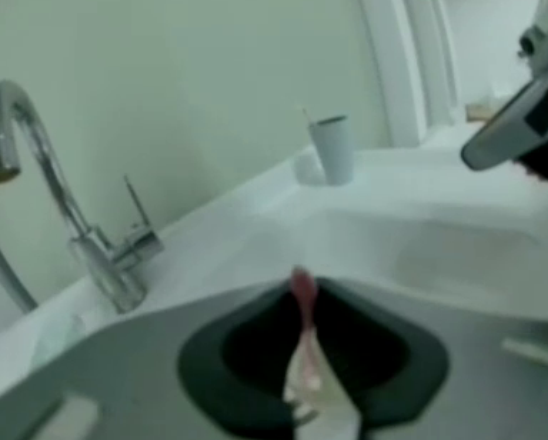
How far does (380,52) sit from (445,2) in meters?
3.380

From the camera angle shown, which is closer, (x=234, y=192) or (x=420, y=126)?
(x=234, y=192)

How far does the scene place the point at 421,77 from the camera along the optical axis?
4.291ft

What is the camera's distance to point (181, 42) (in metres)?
0.361

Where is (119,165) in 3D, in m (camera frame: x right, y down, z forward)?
(-0.303, -0.093, 0.370)

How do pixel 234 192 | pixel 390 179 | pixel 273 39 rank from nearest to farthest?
pixel 390 179, pixel 234 192, pixel 273 39

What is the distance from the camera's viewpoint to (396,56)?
0.794m

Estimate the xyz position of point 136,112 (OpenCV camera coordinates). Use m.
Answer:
(-0.280, -0.198, 0.360)

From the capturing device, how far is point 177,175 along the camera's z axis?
44.4 cm

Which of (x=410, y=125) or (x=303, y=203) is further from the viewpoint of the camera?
(x=410, y=125)

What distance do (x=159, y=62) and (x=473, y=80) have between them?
4.386 meters

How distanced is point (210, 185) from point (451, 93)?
113.74 inches

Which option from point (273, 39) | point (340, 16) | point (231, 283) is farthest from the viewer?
point (340, 16)

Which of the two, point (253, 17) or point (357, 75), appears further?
point (357, 75)

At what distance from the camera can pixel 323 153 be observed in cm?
36.3

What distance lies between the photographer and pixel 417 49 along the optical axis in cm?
118.4

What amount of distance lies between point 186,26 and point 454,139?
1424 mm

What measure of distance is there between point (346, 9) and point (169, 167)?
3.235 ft

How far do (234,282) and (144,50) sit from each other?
469 millimetres

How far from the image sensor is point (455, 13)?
164.9cm

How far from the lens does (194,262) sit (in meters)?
0.316

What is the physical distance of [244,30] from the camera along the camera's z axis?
0.431m

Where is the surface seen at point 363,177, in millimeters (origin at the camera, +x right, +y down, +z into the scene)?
(170, -77, 382)
